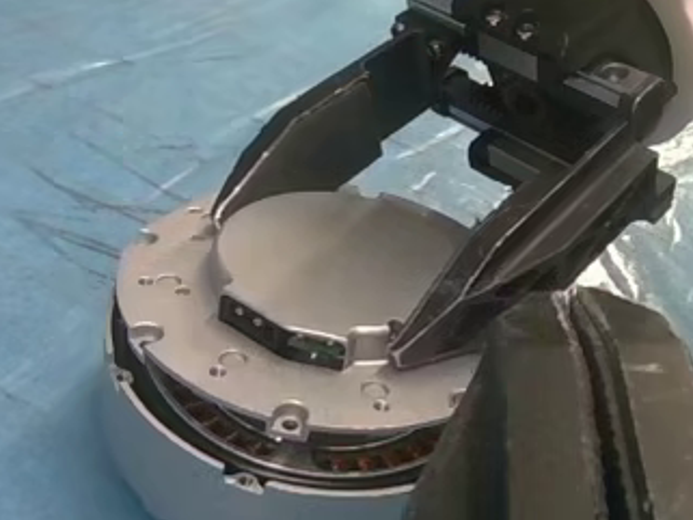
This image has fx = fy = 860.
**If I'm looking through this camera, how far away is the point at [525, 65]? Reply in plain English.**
7.5 inches or so.

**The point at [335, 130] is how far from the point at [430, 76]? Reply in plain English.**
Somewhere around 1.3 inches.

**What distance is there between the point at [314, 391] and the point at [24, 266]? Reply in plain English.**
I get 4.6 inches.

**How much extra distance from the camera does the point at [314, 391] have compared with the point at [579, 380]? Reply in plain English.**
Around 3.5 inches deeper.

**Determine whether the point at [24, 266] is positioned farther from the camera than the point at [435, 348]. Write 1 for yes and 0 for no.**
1

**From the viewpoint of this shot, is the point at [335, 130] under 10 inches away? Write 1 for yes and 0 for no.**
1

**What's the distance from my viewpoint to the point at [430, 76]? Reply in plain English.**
Depth: 8.6 inches.

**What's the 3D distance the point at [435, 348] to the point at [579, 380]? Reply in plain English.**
~3.7 inches

